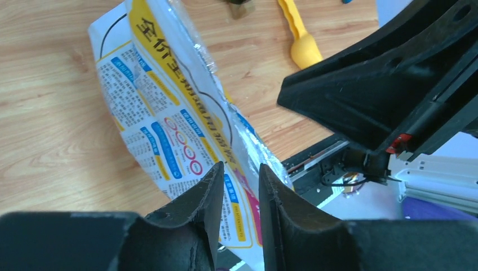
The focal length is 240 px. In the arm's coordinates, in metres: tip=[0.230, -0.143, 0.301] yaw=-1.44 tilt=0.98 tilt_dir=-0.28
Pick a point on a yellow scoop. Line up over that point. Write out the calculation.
Yellow scoop: at (306, 55)
Where the gripper would land: (178, 150)
Offset right in the image ≈ 0.301 m
Offset up in the image ≈ 0.184 m
Image right, in the arm's axes = (cos(yaw), sin(yaw)) = (cos(-1.44), sin(-1.44)) = (0.130, -0.991)
Image up, in the arm's axes = (-sin(yaw), cos(yaw)) = (0.991, 0.130)
Move = offset right × image right + offset up × image up = 0.301 × (0.130, -0.991) + 0.184 × (0.991, 0.130) = (0.221, -0.274) m
Target = tip + move = (0.230, -0.143) + (0.221, -0.274) = (0.451, -0.417) m
Distance to move = √(0.221² + (-0.274)²) = 0.352 m
Lined up before the move (within 0.02 m)? 0.352 ≥ 0.02, so no
